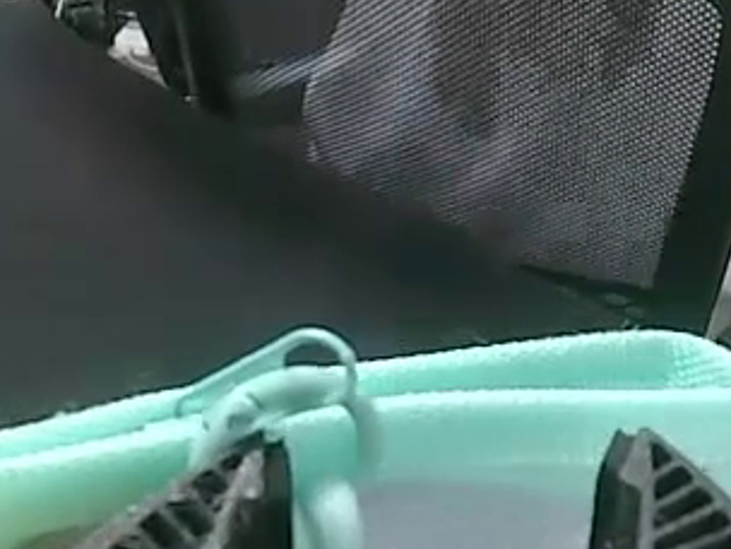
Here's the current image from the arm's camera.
The camera is separated from point <527, 427> by 13.8 cm.
The camera is separated from point <54, 83> by 63.5 cm.
The camera is separated from point <251, 437> by 12.6 cm.
